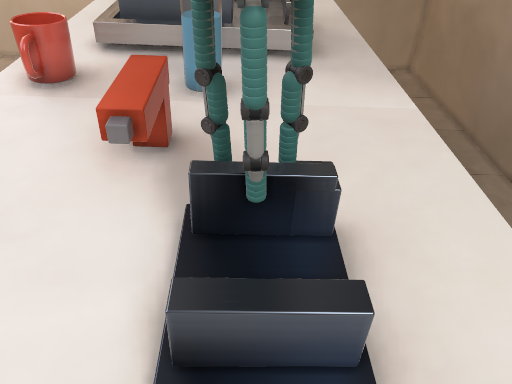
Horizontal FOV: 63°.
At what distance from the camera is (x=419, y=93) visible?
3.064m

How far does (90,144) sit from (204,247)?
256mm

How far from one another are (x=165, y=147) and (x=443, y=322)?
36.2 cm

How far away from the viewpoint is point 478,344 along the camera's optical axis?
313 mm

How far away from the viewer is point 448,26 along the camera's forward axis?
9.289 feet

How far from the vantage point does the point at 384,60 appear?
341.1cm

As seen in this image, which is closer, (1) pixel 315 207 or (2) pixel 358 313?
(2) pixel 358 313

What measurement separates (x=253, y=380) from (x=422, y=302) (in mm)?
163

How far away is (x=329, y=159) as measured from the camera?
0.519 m

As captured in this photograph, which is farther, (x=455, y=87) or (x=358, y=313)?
(x=455, y=87)

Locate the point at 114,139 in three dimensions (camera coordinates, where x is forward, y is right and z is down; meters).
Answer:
(0.381, -0.129, -0.048)

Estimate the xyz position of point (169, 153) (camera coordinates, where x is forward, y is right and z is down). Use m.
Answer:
(0.513, -0.106, -0.047)

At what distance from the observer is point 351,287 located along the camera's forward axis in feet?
0.834

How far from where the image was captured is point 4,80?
2.199ft

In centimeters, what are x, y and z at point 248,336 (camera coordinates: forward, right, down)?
(24.9, -0.4, 8.6)

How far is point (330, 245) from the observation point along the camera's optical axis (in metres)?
0.364

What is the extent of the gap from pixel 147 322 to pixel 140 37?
645 mm

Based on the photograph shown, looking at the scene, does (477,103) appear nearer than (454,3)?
Yes

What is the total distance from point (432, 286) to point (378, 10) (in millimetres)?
3274

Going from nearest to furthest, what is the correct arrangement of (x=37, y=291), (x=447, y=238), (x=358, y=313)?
(x=358, y=313) → (x=37, y=291) → (x=447, y=238)

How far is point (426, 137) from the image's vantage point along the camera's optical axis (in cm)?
57.8

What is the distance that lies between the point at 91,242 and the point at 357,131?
1.237 feet

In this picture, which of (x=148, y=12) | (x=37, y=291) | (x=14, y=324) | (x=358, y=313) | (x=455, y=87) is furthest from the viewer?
(x=455, y=87)
